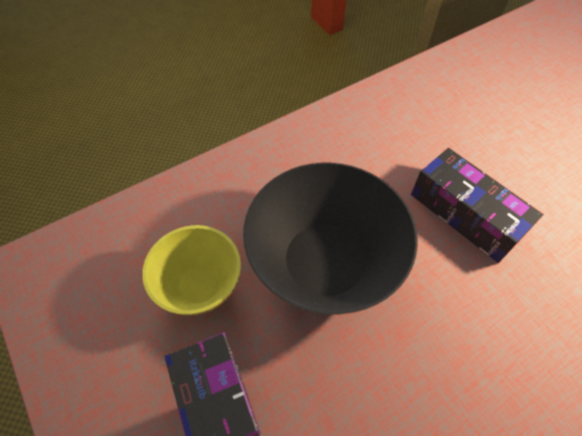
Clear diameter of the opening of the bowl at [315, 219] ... 8.3 inches
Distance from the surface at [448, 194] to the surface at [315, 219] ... 7.4 inches
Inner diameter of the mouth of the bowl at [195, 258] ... 4.4 inches
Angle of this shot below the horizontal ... 59 deg
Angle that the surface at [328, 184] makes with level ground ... 58 deg
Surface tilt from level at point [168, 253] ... 63 deg
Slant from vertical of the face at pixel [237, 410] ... 90 deg
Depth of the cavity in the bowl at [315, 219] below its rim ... 3.1 inches
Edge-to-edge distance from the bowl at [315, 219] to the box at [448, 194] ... 2.7 inches
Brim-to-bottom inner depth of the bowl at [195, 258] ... 2.1 inches
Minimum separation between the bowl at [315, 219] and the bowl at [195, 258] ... 0.6 inches
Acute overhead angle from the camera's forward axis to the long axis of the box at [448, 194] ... 43 deg
